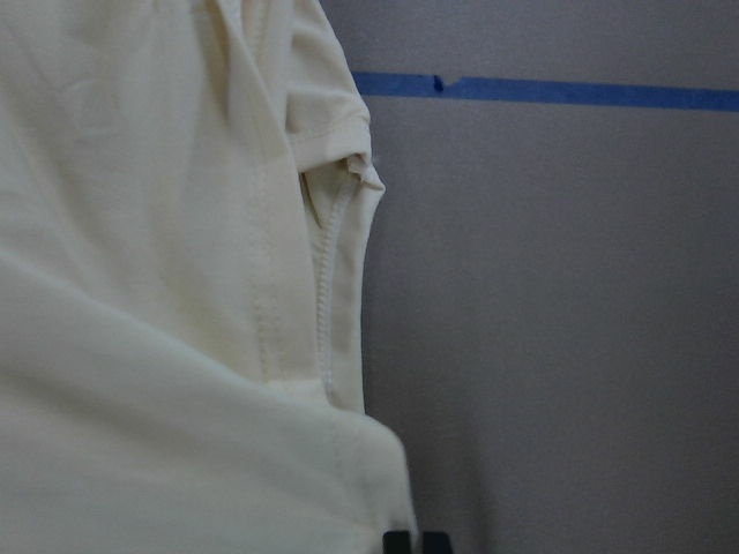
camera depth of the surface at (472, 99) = 22 cm
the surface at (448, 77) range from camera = 22 cm
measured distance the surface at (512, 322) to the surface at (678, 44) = 15 cm
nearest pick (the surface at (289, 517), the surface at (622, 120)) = the surface at (289, 517)
